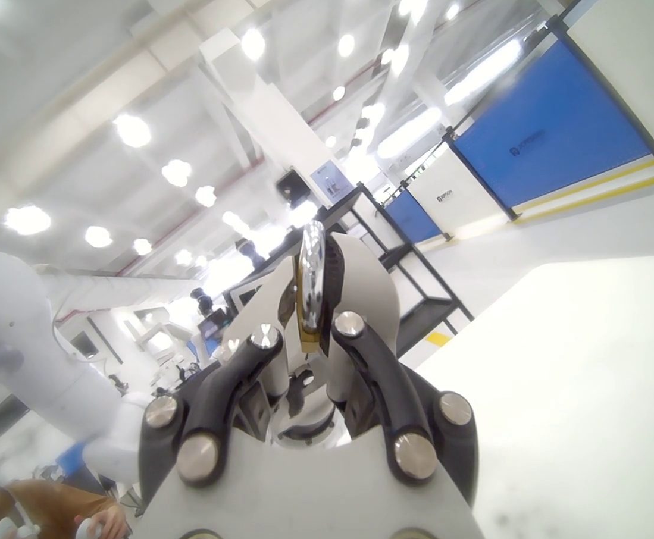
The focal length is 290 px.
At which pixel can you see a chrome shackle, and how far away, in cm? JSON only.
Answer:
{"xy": [311, 285], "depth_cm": 10.9}

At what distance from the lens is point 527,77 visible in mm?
1966

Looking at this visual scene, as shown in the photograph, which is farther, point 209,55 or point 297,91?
point 297,91

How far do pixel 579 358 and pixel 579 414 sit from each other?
86 mm

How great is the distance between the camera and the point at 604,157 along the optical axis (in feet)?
6.341

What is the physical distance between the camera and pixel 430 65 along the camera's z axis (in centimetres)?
489.4

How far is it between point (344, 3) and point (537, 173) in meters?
2.895

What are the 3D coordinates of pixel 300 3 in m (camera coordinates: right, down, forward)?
(-0.278, -2.840, 2.871)

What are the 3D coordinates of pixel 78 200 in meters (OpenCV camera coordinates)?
(-3.026, -0.832, 3.231)

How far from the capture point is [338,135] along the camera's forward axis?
5.352 m

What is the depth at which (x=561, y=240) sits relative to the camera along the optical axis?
2005mm

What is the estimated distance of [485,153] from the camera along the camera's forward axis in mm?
2719

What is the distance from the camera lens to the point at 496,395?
1.329 feet

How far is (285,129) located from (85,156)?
7.400ft

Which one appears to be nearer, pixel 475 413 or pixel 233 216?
pixel 475 413

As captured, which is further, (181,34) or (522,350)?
(181,34)

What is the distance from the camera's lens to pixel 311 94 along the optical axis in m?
4.209

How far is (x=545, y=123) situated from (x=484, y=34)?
4.181m
